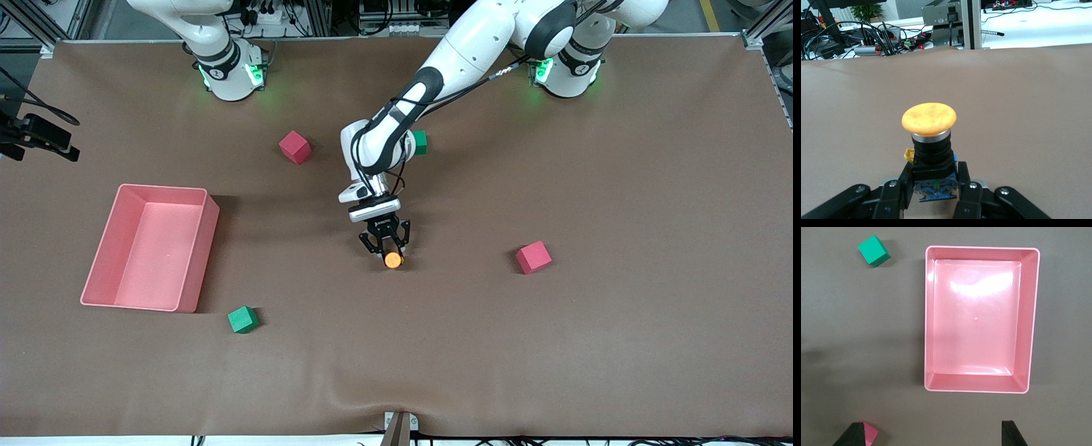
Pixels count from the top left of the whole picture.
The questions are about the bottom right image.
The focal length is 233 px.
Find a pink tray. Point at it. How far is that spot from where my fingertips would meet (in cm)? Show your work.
Where the fingertips would meet: pixel (933, 424), depth ~ 16.4 cm
Pink tray: pixel (1027, 321), depth ~ 53.6 cm
Forward = object depth - fingertip depth = 53.6 - 16.4 = 37.2 cm
Right of the fingertips ~ 19.4 cm
Down from the fingertips ~ -10.1 cm
Distance = sqrt(forward**2 + right**2 + down**2) = sqrt(37.2**2 + 19.4**2 + (-10.1)**2) = 43.2 cm
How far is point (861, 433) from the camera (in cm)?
14.5
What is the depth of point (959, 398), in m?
0.648
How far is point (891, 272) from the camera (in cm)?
59.4
